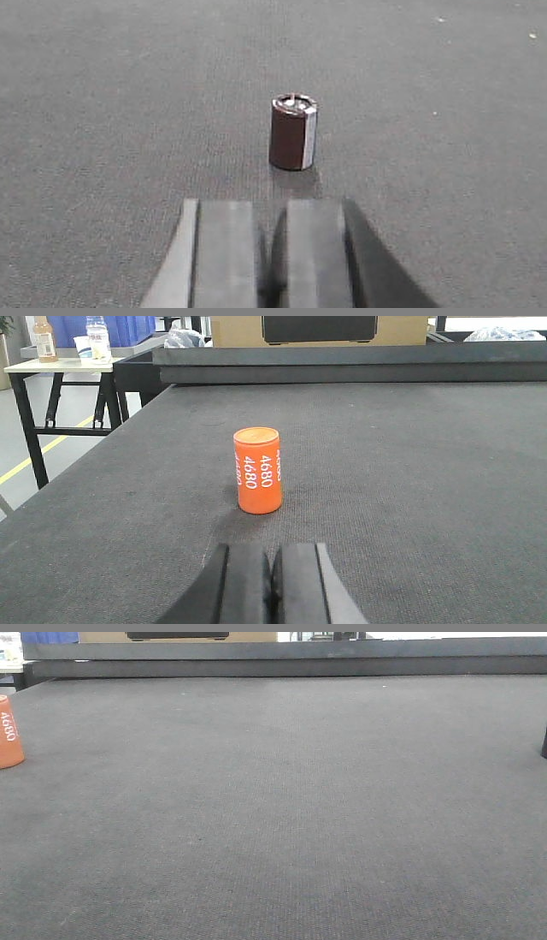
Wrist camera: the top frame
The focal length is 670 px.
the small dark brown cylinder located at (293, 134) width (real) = 2.8 centimetres
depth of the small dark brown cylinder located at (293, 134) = 41.1 centimetres
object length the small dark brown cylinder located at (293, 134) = 4.9 centimetres
